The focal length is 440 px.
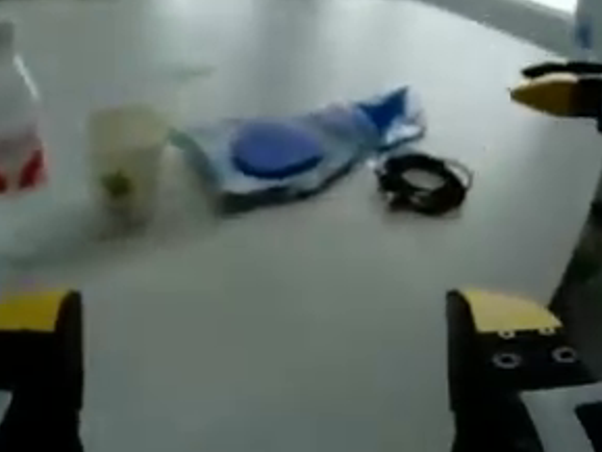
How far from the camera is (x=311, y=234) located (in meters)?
0.395

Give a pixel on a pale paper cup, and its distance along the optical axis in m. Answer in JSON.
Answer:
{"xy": [130, 165], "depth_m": 0.314}

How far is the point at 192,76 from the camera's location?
2.060 feet

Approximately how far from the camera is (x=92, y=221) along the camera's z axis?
34.2 cm

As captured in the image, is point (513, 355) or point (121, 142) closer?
point (513, 355)

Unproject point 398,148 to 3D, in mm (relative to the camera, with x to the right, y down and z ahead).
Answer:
(129, -97, 564)

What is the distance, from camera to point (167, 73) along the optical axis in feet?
2.019

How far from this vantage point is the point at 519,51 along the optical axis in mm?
1422

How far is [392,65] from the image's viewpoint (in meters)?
0.876

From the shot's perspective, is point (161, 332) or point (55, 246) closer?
point (161, 332)

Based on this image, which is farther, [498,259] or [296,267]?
[498,259]

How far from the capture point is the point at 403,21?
1353 mm

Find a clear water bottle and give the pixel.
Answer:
(7, 132)

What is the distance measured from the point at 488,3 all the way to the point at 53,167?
8.021 feet

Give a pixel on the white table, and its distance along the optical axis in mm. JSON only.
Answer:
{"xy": [265, 392], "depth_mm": 262}

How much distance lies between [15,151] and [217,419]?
0.205 m

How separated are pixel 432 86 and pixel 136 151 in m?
0.671

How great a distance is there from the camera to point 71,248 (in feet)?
1.022

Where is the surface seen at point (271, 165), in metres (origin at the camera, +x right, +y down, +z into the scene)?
(-0.029, -0.061, 0.444)

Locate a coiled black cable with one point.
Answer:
[423, 180]

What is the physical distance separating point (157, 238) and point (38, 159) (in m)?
0.119
